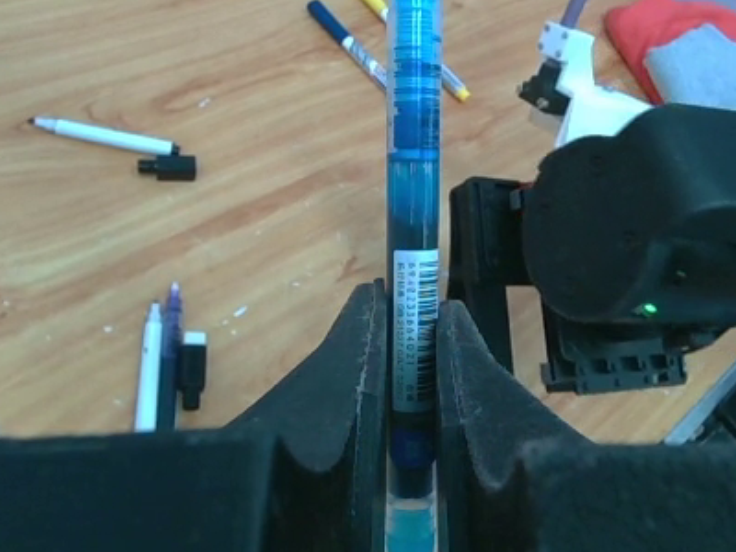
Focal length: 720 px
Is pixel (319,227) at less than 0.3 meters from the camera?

no

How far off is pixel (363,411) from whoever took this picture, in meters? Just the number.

0.093

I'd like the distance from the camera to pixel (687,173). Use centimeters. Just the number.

18.3

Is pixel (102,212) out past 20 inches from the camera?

no

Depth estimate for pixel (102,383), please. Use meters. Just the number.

0.378

